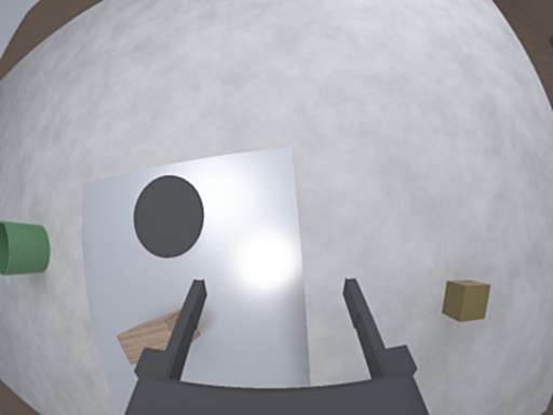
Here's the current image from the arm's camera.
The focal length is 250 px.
Input: What's the distance to the coaster located at <169, 216> from the camera position?
(1) 1090 millimetres
(2) 543 millimetres
(3) 270 millimetres
(4) 2189 millimetres
Output: (3) 270 millimetres
Input: What's the z-distance of the block located at <149, 335> from the camera?
(1) 454 millimetres
(2) 207 millimetres
Output: (2) 207 millimetres
Input: In this picture, how far from the camera is the cube located at <466, 299>?
(1) 194 millimetres
(2) 400 millimetres
(3) 94 millimetres
(4) 826 millimetres
Output: (1) 194 millimetres
Input: Using depth, how far is the coaster located at <169, 216> from pixel <261, 290>?
(1) 135 millimetres
(2) 63 millimetres
Output: (1) 135 millimetres
